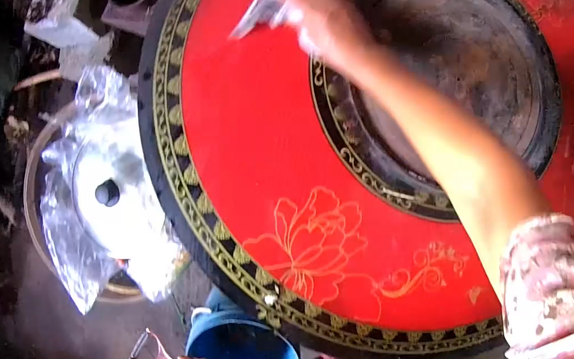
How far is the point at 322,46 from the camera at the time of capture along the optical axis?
428 mm

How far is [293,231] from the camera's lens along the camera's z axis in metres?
0.49

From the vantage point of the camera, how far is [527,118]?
0.49 metres

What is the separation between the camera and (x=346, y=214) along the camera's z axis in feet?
1.60

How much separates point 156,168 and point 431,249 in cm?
43.2

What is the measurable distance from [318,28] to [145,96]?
261mm

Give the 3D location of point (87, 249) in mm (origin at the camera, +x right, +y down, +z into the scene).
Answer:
(-447, 129, 657)

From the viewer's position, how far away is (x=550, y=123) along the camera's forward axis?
48.9 centimetres

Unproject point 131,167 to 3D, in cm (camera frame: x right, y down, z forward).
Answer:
(-30.8, -3.3, 63.5)

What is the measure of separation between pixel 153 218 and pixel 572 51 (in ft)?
2.94

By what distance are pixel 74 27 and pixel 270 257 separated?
2.627ft

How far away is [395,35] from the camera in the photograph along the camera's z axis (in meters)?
0.48

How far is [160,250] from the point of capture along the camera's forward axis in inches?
25.35

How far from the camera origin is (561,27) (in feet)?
1.59

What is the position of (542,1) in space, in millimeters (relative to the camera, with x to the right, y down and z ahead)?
(466, -385, 477)

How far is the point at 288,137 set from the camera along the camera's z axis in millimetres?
482
